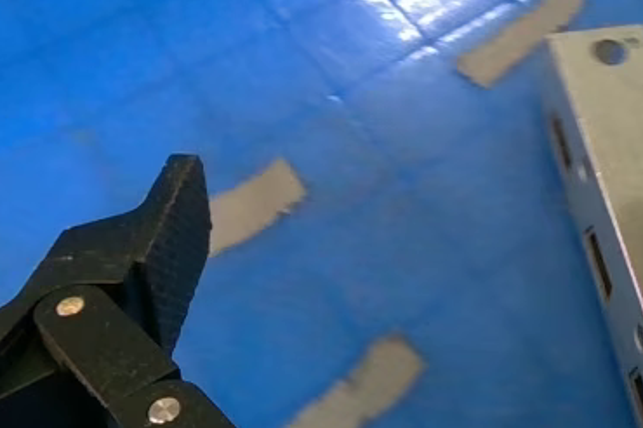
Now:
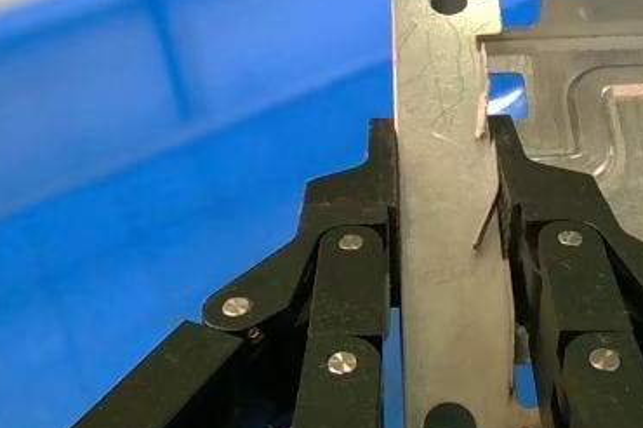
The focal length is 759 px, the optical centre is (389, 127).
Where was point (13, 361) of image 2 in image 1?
out of view
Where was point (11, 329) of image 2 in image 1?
out of view
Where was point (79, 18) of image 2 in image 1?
out of view
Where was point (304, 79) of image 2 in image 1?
out of view
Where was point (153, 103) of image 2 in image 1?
out of view
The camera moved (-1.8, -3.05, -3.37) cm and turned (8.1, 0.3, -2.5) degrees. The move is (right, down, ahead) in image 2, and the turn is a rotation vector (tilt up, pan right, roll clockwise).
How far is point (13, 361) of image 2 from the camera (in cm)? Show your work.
Same point in image 1: out of view, so can't triangulate
Estimated depth ≈ 21.5 cm
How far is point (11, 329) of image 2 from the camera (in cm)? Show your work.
Same point in image 1: out of view, so can't triangulate
Estimated depth ≈ 22.1 cm
